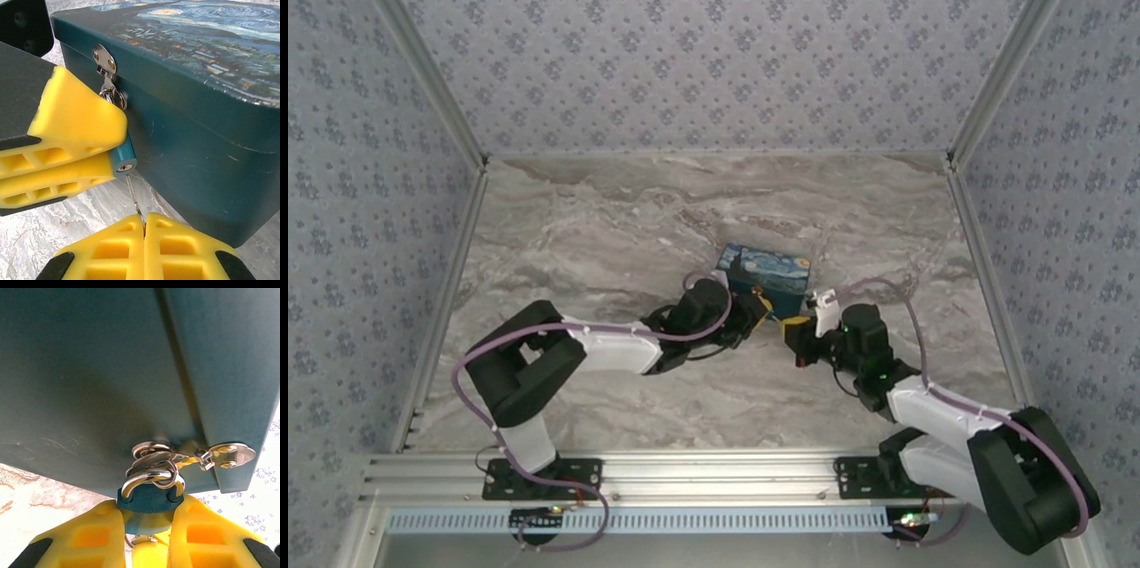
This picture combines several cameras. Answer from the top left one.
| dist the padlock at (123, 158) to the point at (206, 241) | 4.7 centimetres |
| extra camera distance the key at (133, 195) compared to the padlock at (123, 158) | 8.7 centimetres |
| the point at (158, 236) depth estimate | 7.2 centimetres |
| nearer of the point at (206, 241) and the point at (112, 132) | the point at (206, 241) |
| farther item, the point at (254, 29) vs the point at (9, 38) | the point at (9, 38) |
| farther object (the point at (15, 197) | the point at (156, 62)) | the point at (15, 197) |
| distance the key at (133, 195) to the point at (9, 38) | 13.8 centimetres |
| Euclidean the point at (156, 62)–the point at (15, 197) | 9.1 centimetres |
